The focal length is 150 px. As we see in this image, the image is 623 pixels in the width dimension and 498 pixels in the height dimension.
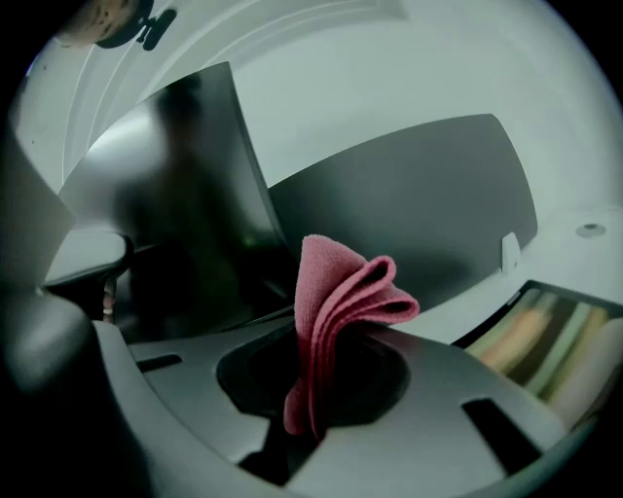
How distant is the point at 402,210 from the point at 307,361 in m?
0.191

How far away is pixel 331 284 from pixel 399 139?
0.681ft

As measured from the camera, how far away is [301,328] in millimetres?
83

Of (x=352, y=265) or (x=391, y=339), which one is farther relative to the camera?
(x=352, y=265)

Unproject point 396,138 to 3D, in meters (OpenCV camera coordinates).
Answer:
(0.109, -0.144, 0.157)

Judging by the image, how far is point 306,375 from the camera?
7.9 cm

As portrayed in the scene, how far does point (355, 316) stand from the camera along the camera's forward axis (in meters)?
0.078

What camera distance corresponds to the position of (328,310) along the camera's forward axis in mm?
76

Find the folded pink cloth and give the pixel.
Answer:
(336,292)

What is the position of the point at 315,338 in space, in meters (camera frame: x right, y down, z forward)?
(0.000, 0.054, 0.077)

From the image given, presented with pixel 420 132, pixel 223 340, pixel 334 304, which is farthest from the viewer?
pixel 420 132

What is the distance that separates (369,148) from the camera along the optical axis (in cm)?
16.6

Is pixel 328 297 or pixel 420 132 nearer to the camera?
pixel 328 297

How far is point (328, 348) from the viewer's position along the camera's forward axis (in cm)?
7.8

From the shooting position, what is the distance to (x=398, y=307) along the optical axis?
8.4cm

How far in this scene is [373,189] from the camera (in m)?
0.173

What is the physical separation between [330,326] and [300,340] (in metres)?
0.023

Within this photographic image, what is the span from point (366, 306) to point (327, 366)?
0.151ft
